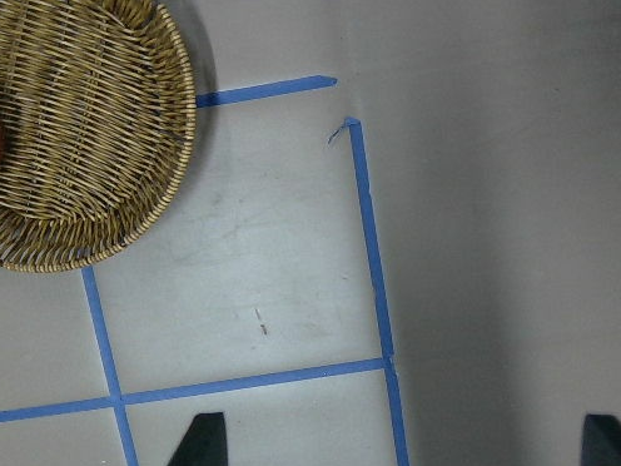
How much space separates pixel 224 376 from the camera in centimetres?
49.9

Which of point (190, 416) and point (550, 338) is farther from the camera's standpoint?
point (190, 416)

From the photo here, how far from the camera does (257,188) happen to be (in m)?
0.468

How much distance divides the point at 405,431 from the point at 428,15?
34.0 cm

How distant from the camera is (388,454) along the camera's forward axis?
1.648ft

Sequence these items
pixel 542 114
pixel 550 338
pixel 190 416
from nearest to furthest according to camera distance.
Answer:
1. pixel 542 114
2. pixel 550 338
3. pixel 190 416

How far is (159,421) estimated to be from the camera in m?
0.511

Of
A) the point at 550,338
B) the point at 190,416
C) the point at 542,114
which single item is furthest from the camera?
the point at 190,416

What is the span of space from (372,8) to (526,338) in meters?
0.292

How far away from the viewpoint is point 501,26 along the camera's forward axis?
0.432 meters

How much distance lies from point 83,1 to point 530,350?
0.442 meters

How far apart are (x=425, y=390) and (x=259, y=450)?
6.02 inches

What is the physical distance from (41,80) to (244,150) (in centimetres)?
15.9

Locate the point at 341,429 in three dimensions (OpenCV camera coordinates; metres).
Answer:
(0.026, 0.169, 0.501)

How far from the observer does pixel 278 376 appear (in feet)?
1.628

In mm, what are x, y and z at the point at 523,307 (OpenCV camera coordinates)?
(176, 62, 472)

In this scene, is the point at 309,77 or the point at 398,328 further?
the point at 398,328

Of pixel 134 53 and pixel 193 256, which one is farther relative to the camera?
pixel 193 256

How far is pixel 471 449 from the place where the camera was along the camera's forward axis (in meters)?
0.497

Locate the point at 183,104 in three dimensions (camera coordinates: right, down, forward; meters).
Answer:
(-0.092, -0.094, 0.436)

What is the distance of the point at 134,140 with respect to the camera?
45.9 cm

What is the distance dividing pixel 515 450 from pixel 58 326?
1.322 feet

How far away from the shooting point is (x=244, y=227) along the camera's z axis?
47.5 centimetres
